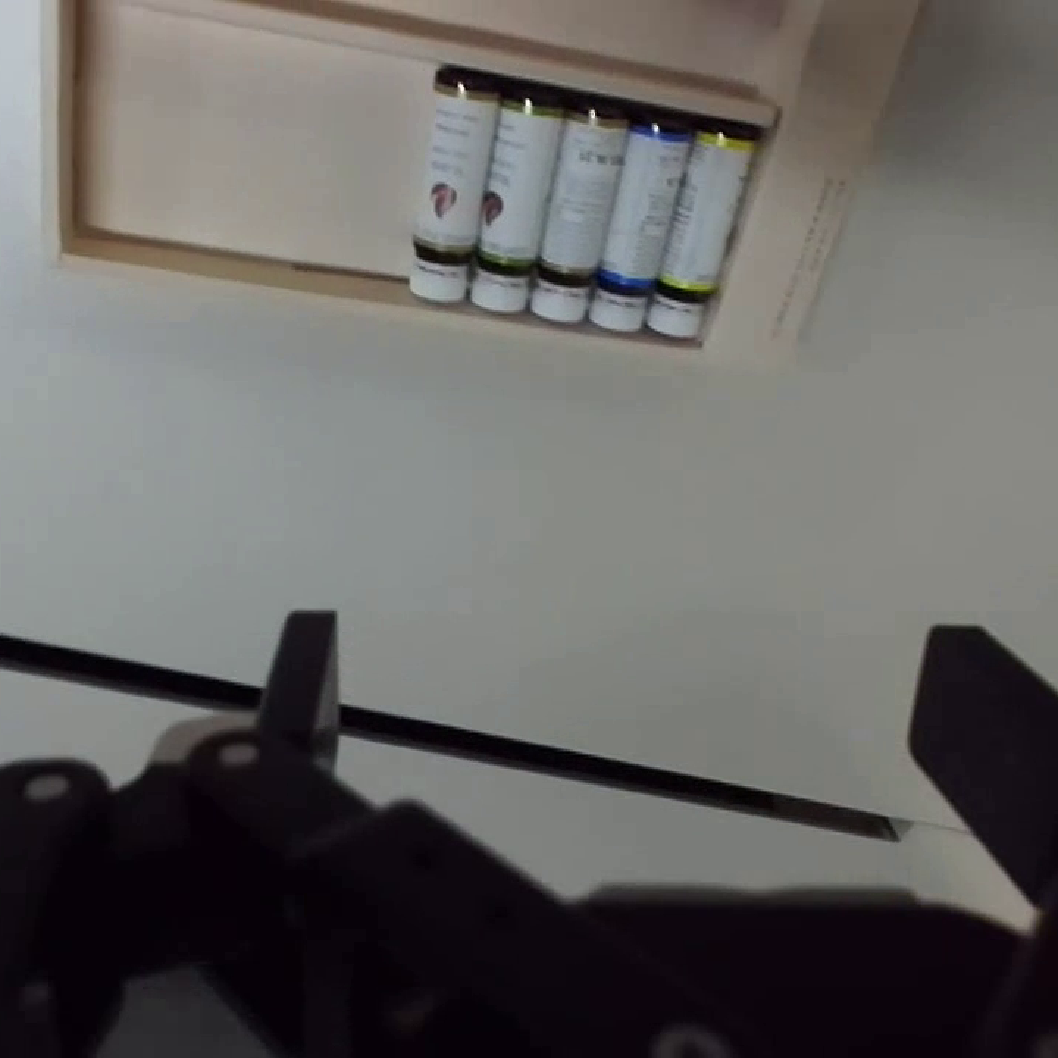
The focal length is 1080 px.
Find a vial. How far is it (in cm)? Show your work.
Pixel: (460, 90)
Endpoints: (437, 300), (469, 71)
Span in the image = sqrt((469 - 437)^2 + (300 - 71)^2) = 231 px
Actual span: about 8.0 cm
Distance = focal length * actual span / span in the image = 1080 * 8.0 / 231 = 37.4 cm
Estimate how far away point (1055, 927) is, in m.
0.084
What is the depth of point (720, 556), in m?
0.515
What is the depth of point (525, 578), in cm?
50.8
